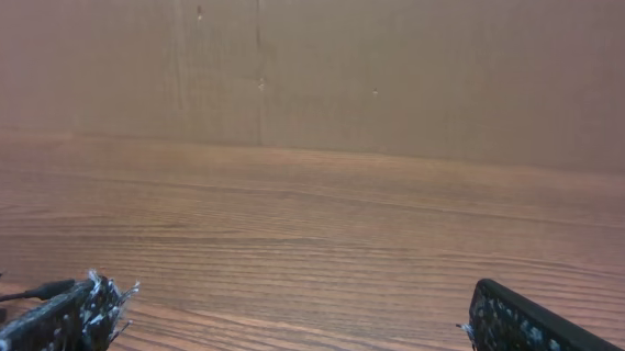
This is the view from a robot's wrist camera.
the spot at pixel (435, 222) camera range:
0.45 m.
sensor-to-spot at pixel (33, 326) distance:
0.06 m.
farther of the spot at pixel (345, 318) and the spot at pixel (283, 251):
The spot at pixel (283, 251).
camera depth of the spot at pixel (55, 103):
0.67 m.
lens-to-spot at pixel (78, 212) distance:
0.45 m.
